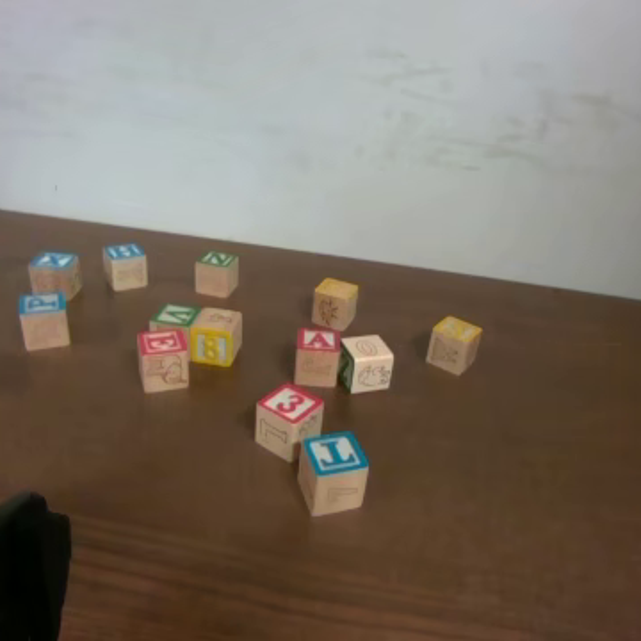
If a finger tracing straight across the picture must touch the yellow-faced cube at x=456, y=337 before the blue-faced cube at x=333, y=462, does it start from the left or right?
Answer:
Right.
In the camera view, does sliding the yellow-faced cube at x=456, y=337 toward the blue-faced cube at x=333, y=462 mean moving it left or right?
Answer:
Left.
